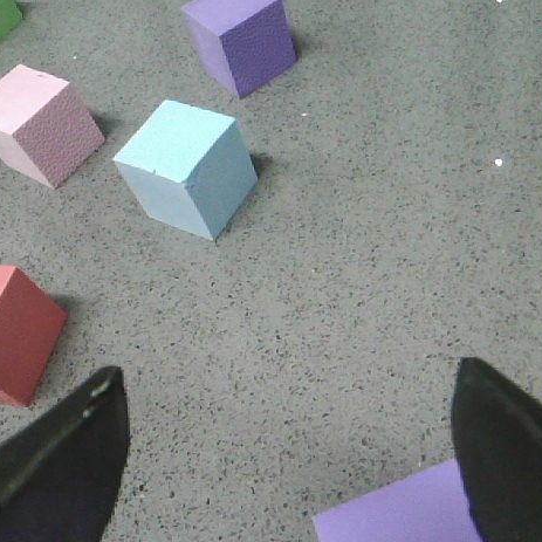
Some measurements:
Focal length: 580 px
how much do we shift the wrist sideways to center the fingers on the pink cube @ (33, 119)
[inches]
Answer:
7.4 in to the left
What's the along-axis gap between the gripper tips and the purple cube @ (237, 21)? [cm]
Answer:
Approx. 36.4 cm
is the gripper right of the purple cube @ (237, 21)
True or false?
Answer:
True
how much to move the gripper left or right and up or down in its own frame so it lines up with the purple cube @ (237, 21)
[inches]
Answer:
1.7 in to the left / 3.0 in up
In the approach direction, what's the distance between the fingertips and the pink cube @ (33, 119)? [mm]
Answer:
Approx. 319 mm
